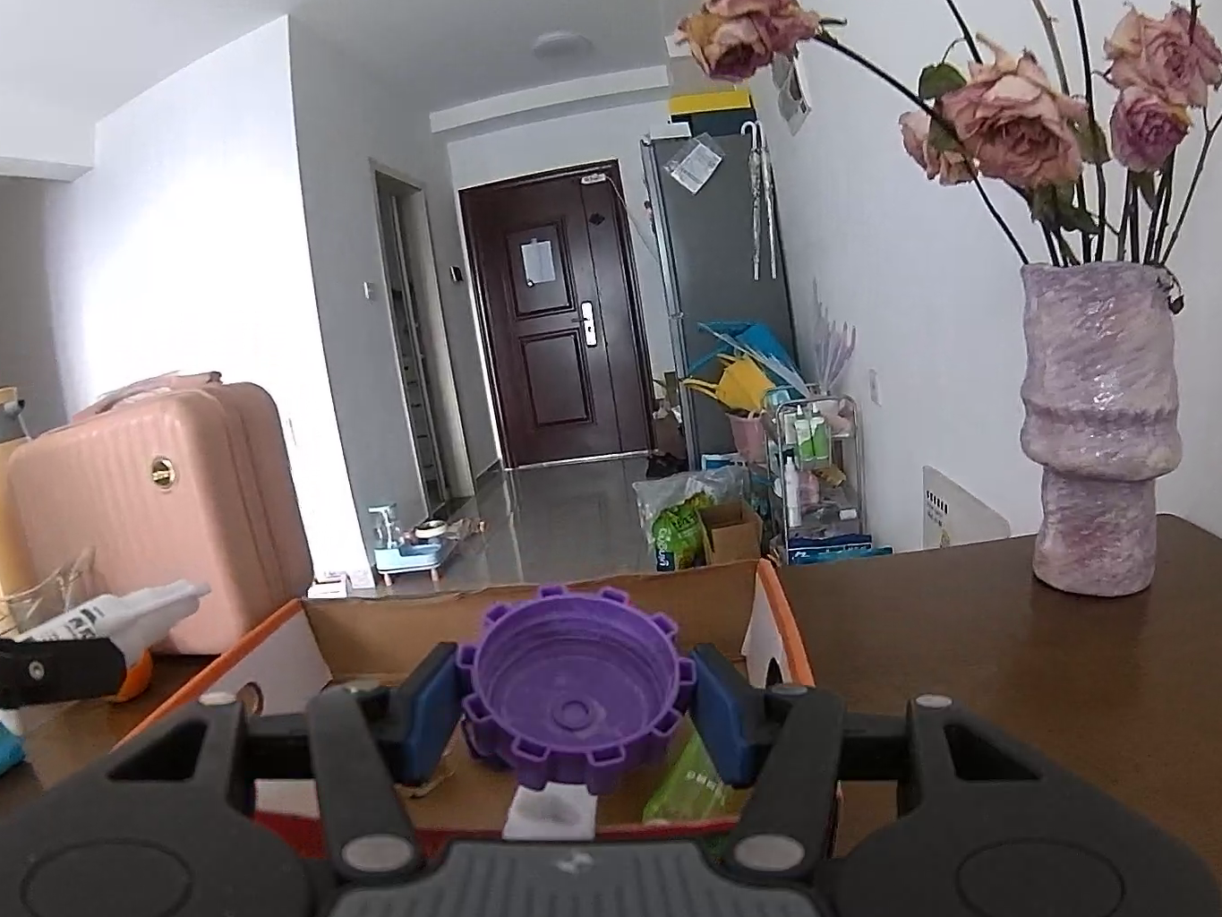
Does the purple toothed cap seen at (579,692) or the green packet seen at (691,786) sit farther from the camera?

The green packet is further.

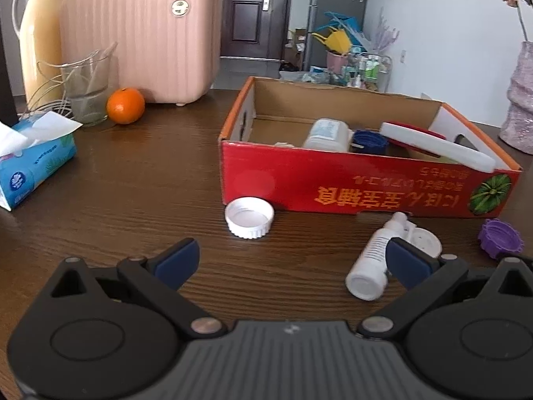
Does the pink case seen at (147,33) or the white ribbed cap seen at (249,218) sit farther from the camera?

The pink case is further.

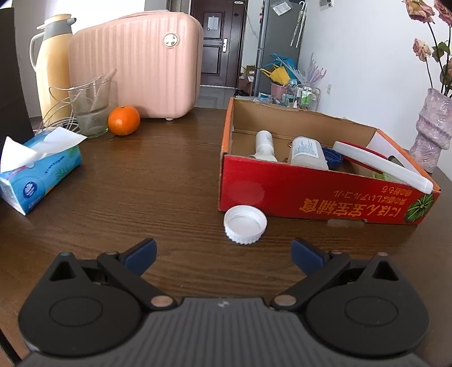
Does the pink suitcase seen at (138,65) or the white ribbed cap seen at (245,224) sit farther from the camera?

The pink suitcase is further.

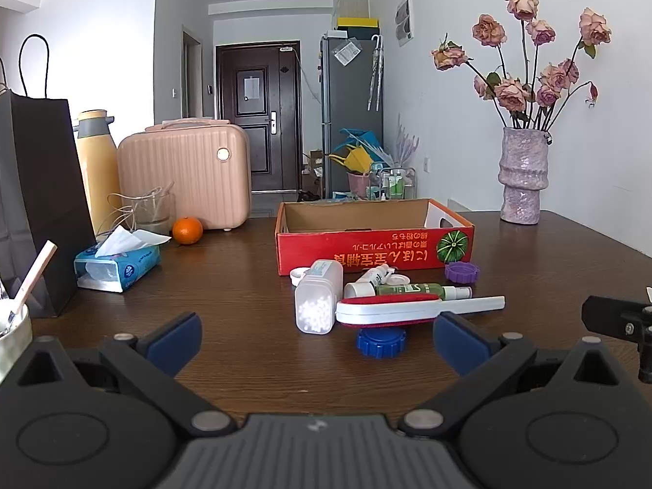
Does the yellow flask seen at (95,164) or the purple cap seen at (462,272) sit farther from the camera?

The yellow flask is further.

